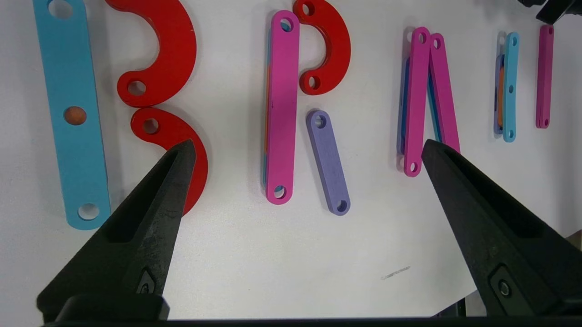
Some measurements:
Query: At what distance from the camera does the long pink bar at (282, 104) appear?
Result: 200 mm or so.
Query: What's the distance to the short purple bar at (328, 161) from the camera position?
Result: 226 mm from the camera.
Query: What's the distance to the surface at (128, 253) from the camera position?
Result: Around 70 mm.
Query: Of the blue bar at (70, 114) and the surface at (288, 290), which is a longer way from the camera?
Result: The surface at (288, 290) lies farther out.
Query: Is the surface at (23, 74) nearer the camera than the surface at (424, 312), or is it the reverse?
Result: The surface at (23, 74) is in front.
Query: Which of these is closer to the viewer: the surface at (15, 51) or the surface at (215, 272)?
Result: The surface at (15, 51) is closer to the camera.
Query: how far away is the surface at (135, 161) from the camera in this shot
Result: Around 172 mm.
